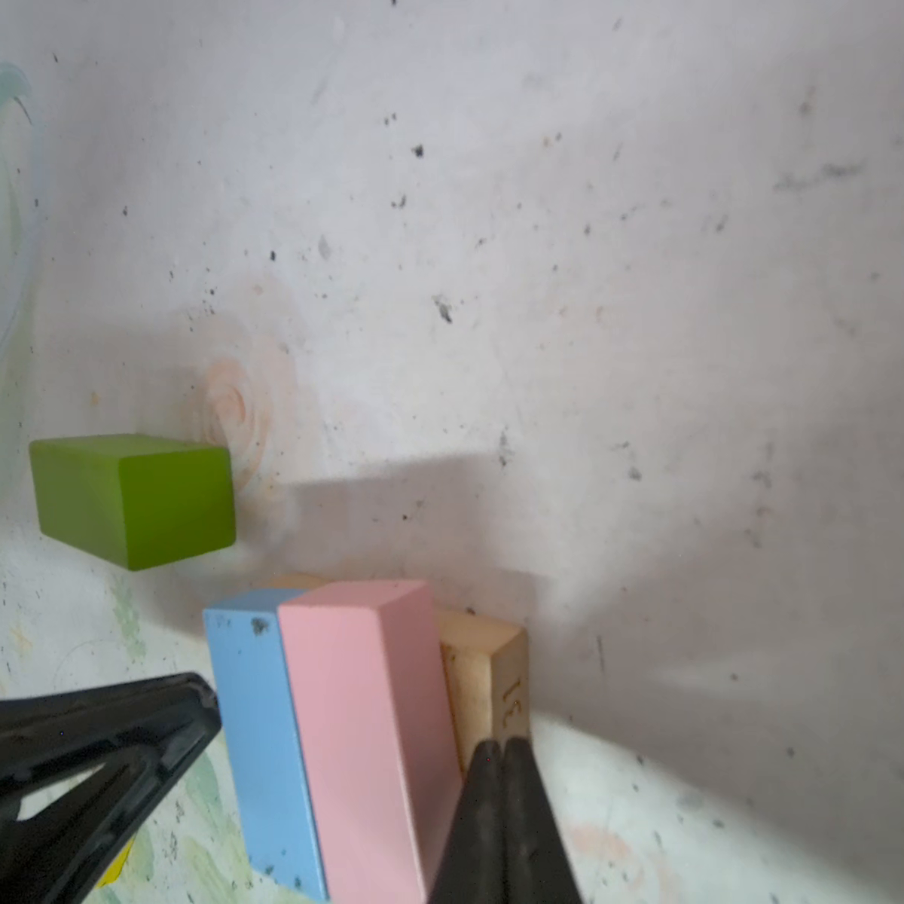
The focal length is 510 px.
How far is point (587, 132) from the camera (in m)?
0.087
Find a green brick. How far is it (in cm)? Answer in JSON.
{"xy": [135, 497], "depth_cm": 13.3}
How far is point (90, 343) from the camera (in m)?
0.193
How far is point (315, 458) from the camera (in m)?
0.134
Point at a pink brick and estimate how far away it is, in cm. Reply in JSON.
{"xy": [361, 638], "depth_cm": 8.9}
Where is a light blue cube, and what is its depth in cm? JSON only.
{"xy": [241, 623], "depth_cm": 10.7}
